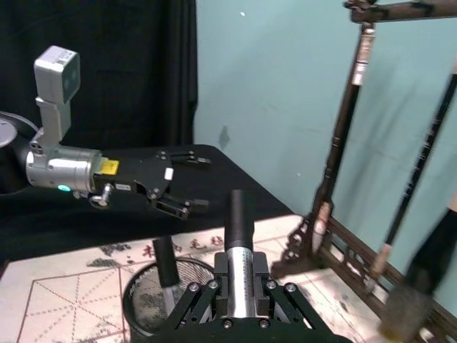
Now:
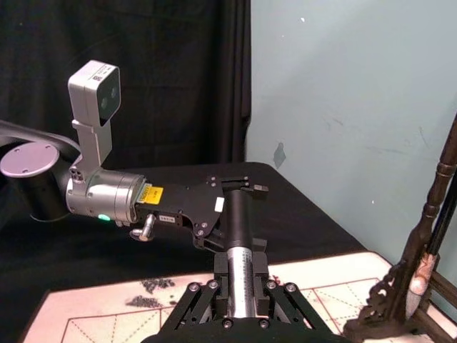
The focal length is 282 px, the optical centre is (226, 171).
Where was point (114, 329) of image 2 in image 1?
[78, 285]
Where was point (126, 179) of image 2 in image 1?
[84, 153]
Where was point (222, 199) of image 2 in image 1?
[171, 170]
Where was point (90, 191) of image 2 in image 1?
[50, 164]
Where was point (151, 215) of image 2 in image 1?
[108, 184]
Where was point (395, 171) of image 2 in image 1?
[314, 147]
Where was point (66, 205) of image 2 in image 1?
[26, 177]
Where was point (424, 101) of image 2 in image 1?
[333, 91]
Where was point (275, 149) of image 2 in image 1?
[220, 132]
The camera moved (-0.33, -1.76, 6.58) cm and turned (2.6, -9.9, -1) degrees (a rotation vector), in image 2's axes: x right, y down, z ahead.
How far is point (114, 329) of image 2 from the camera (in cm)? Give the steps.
Same point in image 1: (78, 285)
Lens distortion: small
Corrected for the turn = (78, 285) rotated by (-2.6, 9.9, 1) degrees = (132, 289)
Parallax in y = 289 − 329 = -40 px
Pixels from centre = 289 − 171 = 118 px
Depth = (focal length × move down − pixels from centre × move ahead) ÷ parallax = (282 × (-1.76) − 118 × 6.58) ÷ (-40) = (-496.32 − 776.44) ÷ (-40) = -1272.76 ÷ (-40) = 31.8 cm
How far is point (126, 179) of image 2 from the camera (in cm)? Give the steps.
Same point in image 1: (84, 153)
Lens distortion: small
Corrected for the turn = (84, 153) rotated by (-2.6, 9.9, 1) degrees = (141, 165)
Parallax in x = 141 − 126 = 15 px
Pixels from centre = 141 − 226 = -85 px
Depth = (focal length × move right − pixels from centre × move ahead) ÷ parallax = (282 × (-0.33) − (-85) × 6.58) ÷ 15 = (-93.06 − (-559.3)) ÷ 15 = 466.24 ÷ 15 = 31.1 cm
